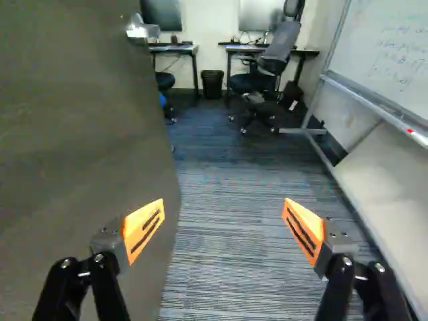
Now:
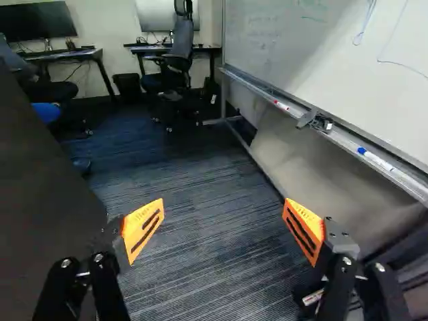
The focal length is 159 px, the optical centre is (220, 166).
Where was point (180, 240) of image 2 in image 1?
[245, 252]
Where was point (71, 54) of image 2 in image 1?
[175, 48]
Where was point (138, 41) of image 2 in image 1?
[232, 40]
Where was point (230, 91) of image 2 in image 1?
[319, 100]
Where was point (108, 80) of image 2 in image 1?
[196, 75]
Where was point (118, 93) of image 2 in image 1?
[201, 87]
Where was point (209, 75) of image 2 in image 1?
[293, 78]
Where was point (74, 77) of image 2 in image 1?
[171, 69]
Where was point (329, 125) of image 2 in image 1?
out of view
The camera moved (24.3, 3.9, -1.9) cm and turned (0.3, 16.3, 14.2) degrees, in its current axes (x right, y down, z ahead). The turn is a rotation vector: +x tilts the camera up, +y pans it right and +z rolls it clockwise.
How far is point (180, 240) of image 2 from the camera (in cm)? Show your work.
In image 1: (245, 252)
Lens distortion: small
Without the rotation = (245, 252) rotated by (-0.3, -16.3, -14.2) degrees = (220, 248)
Parallax in x = 220 - 180 = 40 px
Pixels from centre = 220 - 220 = 0 px
Depth = (focal length * move right - pixels from centre * move ahead) / parallax = (159 * 24.3 - 0 * (-1.9)) / 40 = (3863.7 - 0) / 40 = 3863.7 / 40 = 96.6 cm
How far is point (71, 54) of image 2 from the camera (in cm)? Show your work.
In image 1: (175, 48)
Lens distortion: too large to triangulate
Estimated depth ~ 179.4 cm
